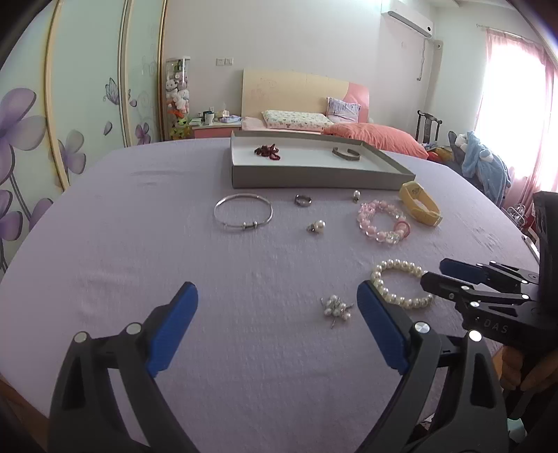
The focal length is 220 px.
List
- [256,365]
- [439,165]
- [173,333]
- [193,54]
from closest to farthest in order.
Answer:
[173,333] → [256,365] → [439,165] → [193,54]

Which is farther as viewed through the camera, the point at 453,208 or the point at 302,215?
the point at 453,208

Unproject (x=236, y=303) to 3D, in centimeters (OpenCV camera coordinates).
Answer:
(-3.2, 5.8, 15.4)

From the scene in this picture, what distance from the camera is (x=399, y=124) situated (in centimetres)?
242.1

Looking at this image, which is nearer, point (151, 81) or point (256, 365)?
point (256, 365)

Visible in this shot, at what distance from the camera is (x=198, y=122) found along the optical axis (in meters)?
1.722

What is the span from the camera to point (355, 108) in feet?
6.737

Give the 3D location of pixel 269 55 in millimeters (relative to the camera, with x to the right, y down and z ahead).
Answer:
(-86, -1783, 1691)

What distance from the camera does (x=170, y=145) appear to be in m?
0.437

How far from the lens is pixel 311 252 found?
0.674 feet

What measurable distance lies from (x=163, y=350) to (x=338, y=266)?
0.165 metres

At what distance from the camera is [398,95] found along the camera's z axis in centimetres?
214.3

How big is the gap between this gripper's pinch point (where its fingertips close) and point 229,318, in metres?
0.049

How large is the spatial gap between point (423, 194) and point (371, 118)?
8.451 feet

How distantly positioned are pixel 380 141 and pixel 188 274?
4.615 feet

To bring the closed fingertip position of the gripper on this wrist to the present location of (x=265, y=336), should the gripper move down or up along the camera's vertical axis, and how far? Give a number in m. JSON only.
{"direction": "down", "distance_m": 0.041}

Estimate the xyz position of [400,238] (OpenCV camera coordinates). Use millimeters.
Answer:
(148, 13, 230)

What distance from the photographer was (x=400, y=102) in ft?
7.247

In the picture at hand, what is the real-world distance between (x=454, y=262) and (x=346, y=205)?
0.163 metres

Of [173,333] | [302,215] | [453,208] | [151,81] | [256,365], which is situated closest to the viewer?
[173,333]

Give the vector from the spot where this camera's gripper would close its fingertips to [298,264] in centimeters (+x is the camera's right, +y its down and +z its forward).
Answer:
(1.9, -0.1, 6.2)

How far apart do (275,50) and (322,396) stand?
249.4cm

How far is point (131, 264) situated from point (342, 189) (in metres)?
0.300

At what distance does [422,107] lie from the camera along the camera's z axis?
7.463 feet

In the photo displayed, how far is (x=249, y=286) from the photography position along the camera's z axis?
16.7 cm

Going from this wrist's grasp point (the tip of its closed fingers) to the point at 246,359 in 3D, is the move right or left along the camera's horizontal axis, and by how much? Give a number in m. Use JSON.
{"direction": "left", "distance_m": 0.021}
